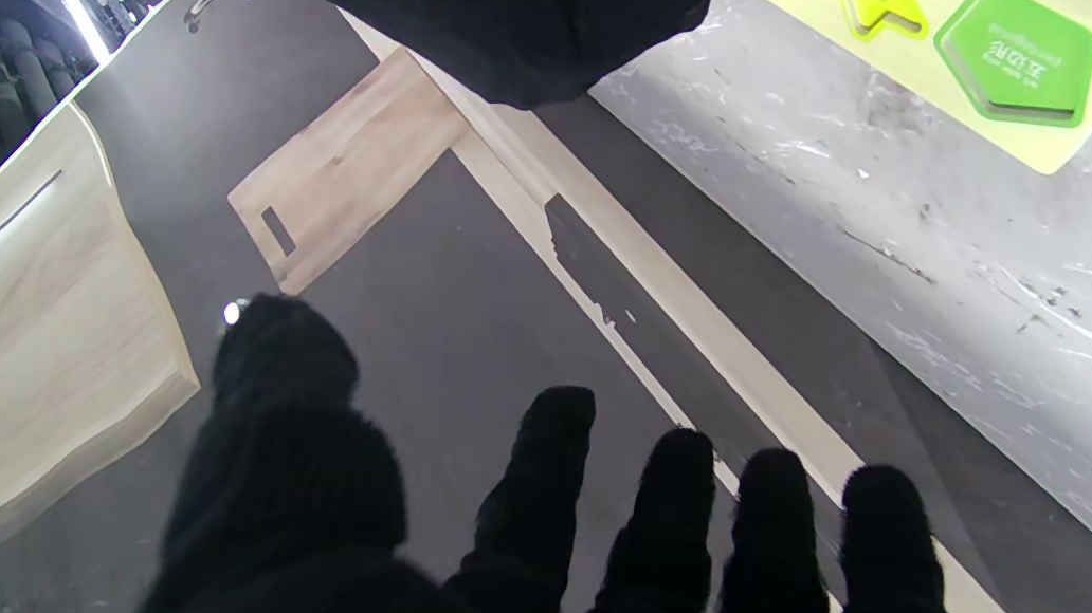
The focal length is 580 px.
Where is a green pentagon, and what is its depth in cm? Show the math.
Location: (1017, 55)
Edges: (944, 25), (1087, 99)
Apparent size = sqrt((1087 - 944)^2 + (99 - 25)^2) = 161 px
Physical size ≈ 4.6 cm
Distance = focal length * physical size / apparent size = 580 * 4.6 / 161 = 16.6 cm
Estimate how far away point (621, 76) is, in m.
0.496
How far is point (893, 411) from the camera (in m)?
0.457
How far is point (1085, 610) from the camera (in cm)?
38.4
